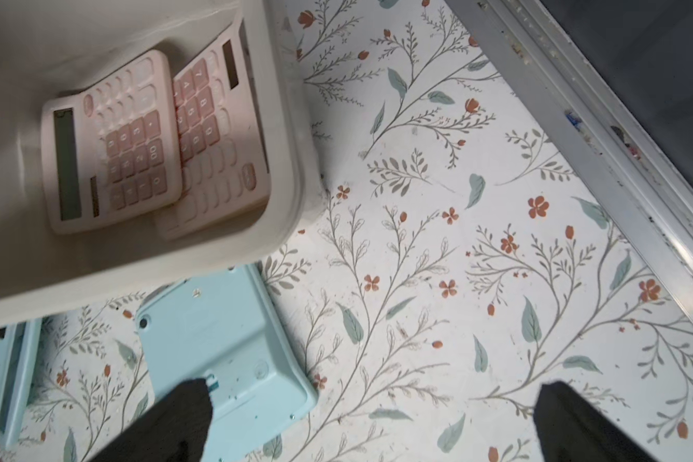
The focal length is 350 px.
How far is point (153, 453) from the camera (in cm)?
7.0
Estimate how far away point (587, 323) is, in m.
0.269
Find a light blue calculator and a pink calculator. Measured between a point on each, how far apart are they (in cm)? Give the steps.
Light blue calculator: at (212, 337), depth ≈ 29.1 cm
Pink calculator: at (109, 129), depth ≈ 30.4 cm
Offset in the image plane ≈ 19.0 cm
Depth offset = 30.4 − 29.1 = 1.3 cm
Distance = √(offset in the image plane² + depth offset²) = √(19.0² + 1.3²) = 19.0 cm
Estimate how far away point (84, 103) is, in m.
0.311
